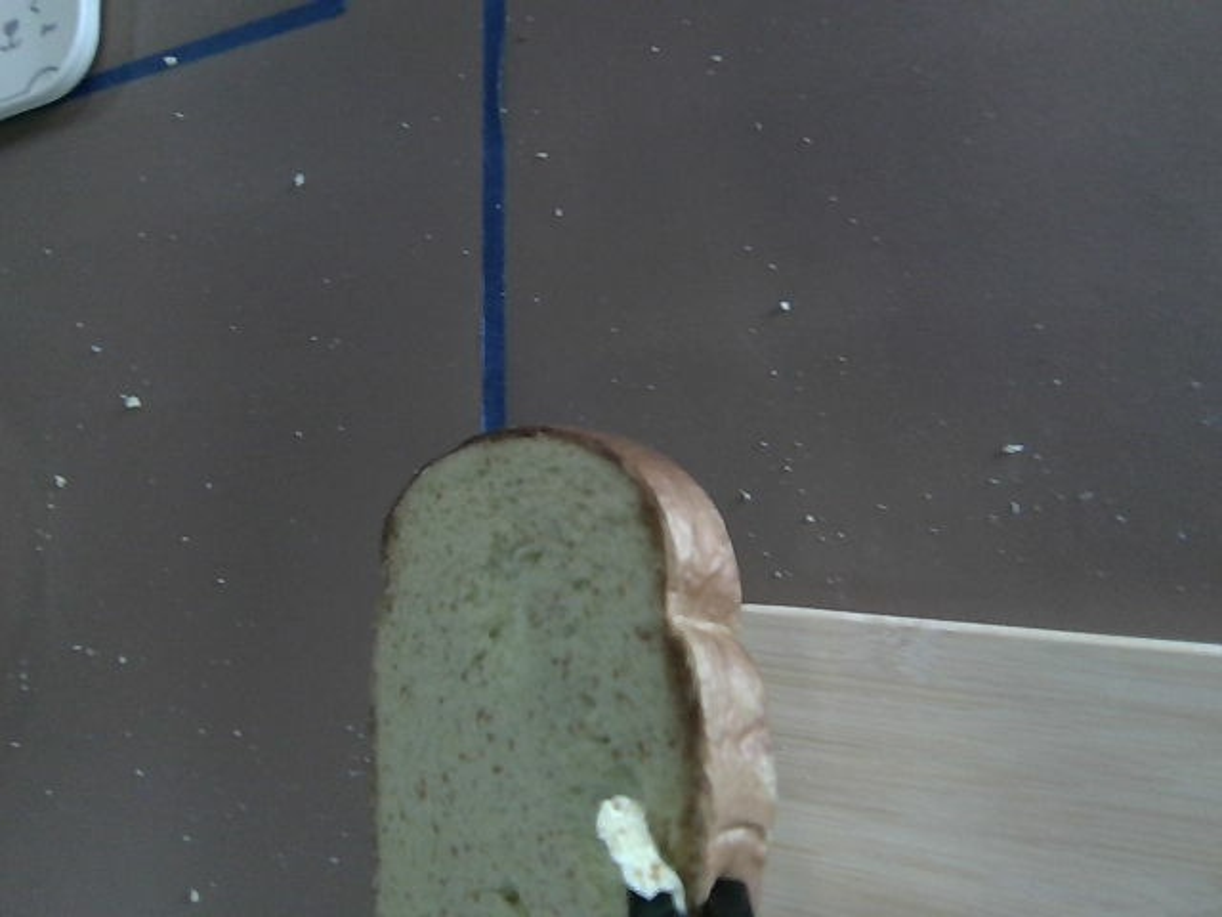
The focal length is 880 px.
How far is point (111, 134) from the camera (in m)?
0.42
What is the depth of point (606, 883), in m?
0.14
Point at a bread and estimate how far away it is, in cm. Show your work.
Pixel: (562, 667)
Edge pixels: (375, 672), (755, 672)
Span in pixels = 755 - 375 = 380 px
Actual span ≈ 7.4 cm
Distance from the camera = focal length · actual span / span in pixels = 880 · 7.4 / 380 = 17.1 cm
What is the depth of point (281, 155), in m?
0.38
